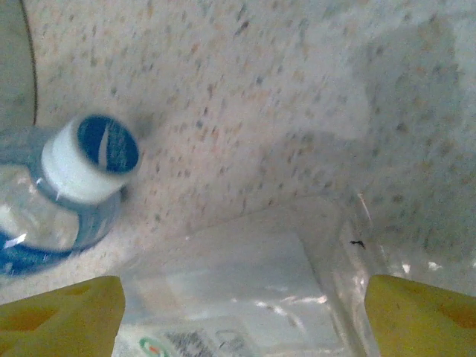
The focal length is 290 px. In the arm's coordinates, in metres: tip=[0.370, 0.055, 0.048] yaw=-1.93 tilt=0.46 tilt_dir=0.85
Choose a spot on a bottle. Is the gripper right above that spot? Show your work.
Bottle: pixel (63, 178)
Going straight down, the gripper lands at: (243, 289)
Error right in the image: about -0.066 m
Error up in the image: about 0.032 m
Image right, in the arm's axes = (cos(yaw), sin(yaw)) = (cos(-1.93), sin(-1.93)) = (-0.352, -0.936)
Image up, in the arm's axes = (-sin(yaw), cos(yaw)) = (0.936, -0.352)
Move = error right * image right + error up * image up = -0.066 * (-0.352, -0.936) + 0.032 * (0.936, -0.352) = (0.053, 0.051) m
New position = tip + move = (0.370, 0.055) + (0.053, 0.051) = (0.423, 0.106) m
Length of the move = sqrt(0.053^2 + 0.051^2) = 0.074 m
Lined up (within 0.02 m)? 0.074 >= 0.02, so no
